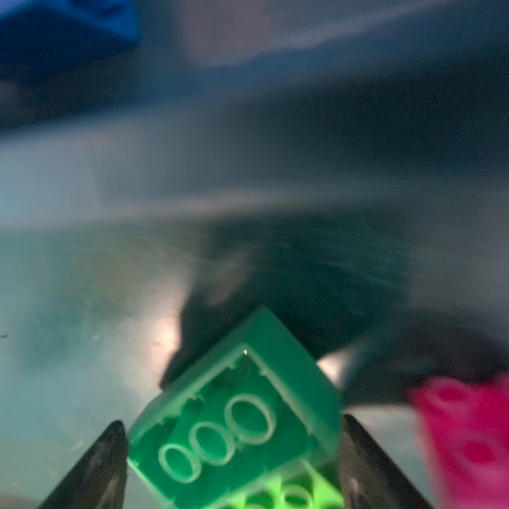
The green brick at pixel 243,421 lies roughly 1.8 cm from the fingertips.
